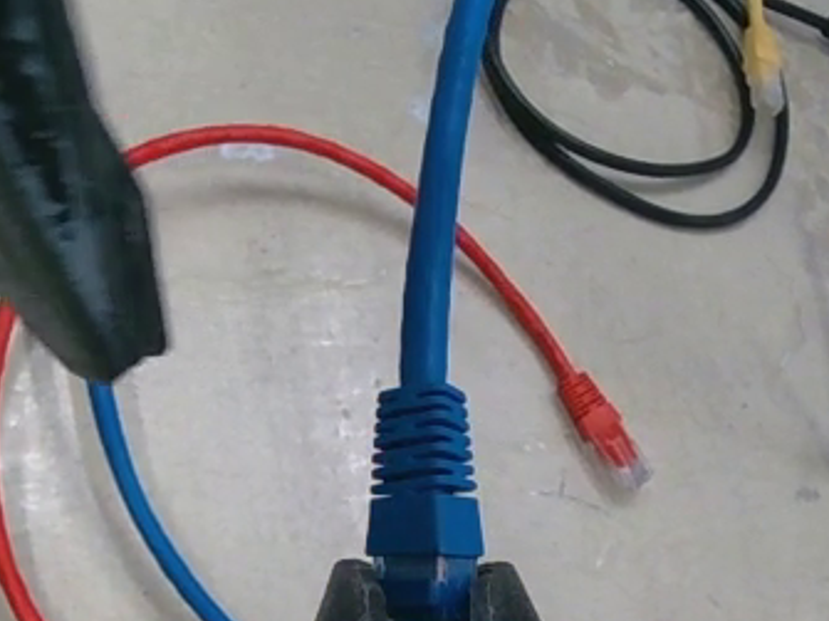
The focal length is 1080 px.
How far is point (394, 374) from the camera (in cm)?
34.5
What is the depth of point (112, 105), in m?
0.337
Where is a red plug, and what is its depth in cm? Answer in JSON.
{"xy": [597, 419], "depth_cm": 35.8}
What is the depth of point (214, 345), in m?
0.326
